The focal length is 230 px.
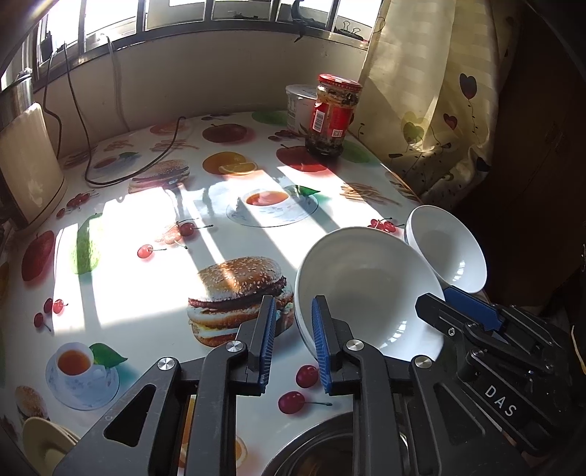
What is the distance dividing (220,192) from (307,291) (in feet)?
0.600

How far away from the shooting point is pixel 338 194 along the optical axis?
0.963 feet

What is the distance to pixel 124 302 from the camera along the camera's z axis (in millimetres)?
161

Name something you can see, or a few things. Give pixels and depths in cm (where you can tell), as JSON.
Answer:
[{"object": "red-lidded jar", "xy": [332, 115], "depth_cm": 28.6}, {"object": "white tub", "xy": [299, 106], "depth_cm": 33.8}, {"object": "wide white bowl", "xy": [363, 289], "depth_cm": 16.1}, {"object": "cream dish", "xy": [46, 443]}]

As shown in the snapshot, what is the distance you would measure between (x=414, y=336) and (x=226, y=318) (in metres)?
0.147

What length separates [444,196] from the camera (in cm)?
45.2

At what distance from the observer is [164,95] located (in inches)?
13.31

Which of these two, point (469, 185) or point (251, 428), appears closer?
point (251, 428)

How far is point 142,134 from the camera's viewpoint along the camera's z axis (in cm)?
34.1

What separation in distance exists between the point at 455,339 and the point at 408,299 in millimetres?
57

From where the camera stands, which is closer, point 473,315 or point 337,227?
point 473,315

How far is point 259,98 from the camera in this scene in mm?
437

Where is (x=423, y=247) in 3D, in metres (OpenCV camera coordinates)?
(0.147, 0.003, 0.218)

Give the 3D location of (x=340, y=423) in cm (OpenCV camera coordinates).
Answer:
(3.1, 11.2, 10.6)

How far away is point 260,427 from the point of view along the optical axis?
0.412ft

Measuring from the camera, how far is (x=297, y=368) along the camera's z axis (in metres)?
0.159

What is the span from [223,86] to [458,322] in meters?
0.540

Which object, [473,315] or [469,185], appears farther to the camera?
[469,185]
